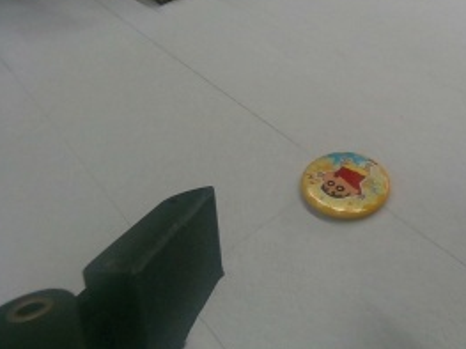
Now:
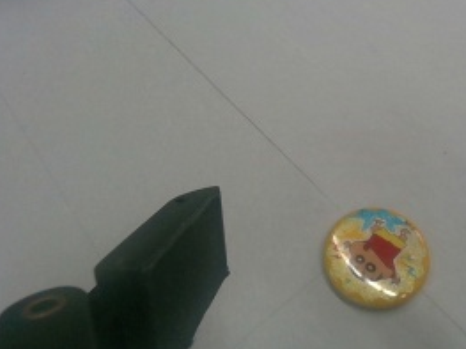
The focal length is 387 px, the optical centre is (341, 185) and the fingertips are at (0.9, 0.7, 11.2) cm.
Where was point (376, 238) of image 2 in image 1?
[344, 169]
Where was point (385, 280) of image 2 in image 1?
[352, 197]
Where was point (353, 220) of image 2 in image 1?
[325, 159]
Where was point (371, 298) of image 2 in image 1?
[341, 210]
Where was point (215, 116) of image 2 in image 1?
[210, 101]
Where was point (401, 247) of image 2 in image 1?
[365, 175]
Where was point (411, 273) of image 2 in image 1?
[375, 191]
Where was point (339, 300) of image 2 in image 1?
[311, 215]
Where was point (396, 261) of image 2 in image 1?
[361, 184]
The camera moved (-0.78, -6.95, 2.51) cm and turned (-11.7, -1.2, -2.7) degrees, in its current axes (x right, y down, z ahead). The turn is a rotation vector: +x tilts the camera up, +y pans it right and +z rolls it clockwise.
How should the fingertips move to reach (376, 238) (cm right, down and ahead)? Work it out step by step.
In image 1: (344, 169)
Lens distortion: small
Corrected for the turn = (344, 169) rotated by (11.7, 1.2, 2.7) degrees = (355, 88)
Disparity in y = 88 − 238 = -150 px
Pixels from centre = 88 − 185 = -97 px
Depth = (focal length × move down − pixels from centre × move ahead) / disparity = (387 × (-6.95) − (-97) × 2.51) / (-150) = (-2689.65 − (-243.47)) / (-150) = -2446.18 / (-150) = 16.3 cm
Right of the camera = (x − centre x) × depth / focal length = (376 − 341) × 16.3 / 387 = 1.5 cm
Down from the camera = (y − centre y) × depth / focal length = (238 − 185) × 16.3 / 387 = 2.2 cm
Offset = (right, down, depth) − fingertips = (1.5, 2.2, 16.3) − (0.9, 0.7, 11.2) = (0.6, 1.5, 5.1) cm
If I closed now, would that point be between the fingertips? no
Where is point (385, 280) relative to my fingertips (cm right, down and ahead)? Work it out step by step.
In image 1: (352, 197)
Lens distortion: small
Corrected for the turn = (352, 197) rotated by (11.7, 1.2, 2.7) degrees = (362, 118)
Disparity in y = 118 − 280 = -162 px
Pixels from centre = 118 − 185 = -67 px
Depth = (focal length × move down − pixels from centre × move ahead) / disparity = (387 × (-6.95) − (-67) × 2.51) / (-162) = (-2689.65 − (-168.17)) / (-162) = -2521.48 / (-162) = 15.6 cm
Right of the camera = (x − centre x) × depth / focal length = (385 − 341) × 15.6 / 387 = 1.8 cm
Down from the camera = (y − centre y) × depth / focal length = (280 − 185) × 15.6 / 387 = 3.8 cm
Offset = (right, down, depth) − fingertips = (1.8, 3.8, 15.6) − (0.9, 0.7, 11.2) = (0.9, 3.1, 4.4) cm
If I closed now, would that point be between the fingertips? no
